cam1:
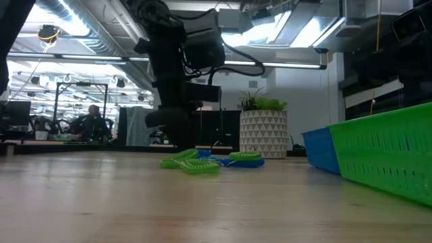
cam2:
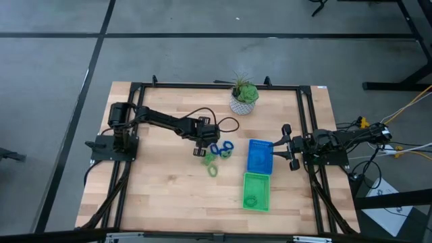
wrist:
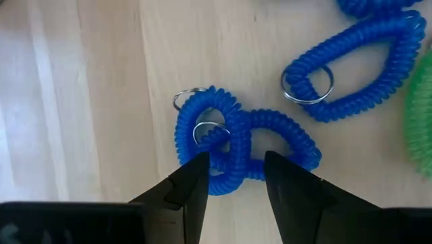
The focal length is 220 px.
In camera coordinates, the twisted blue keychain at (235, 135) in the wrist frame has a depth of 11.1 centimeters.
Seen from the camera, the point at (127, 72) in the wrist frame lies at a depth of 14.0 centimeters.
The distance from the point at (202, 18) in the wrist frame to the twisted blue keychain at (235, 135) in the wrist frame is 6.8 centimeters.
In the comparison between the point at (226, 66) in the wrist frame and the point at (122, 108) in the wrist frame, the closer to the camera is the point at (226, 66) in the wrist frame.
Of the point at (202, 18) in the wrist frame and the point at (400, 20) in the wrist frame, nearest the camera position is the point at (400, 20) in the wrist frame.
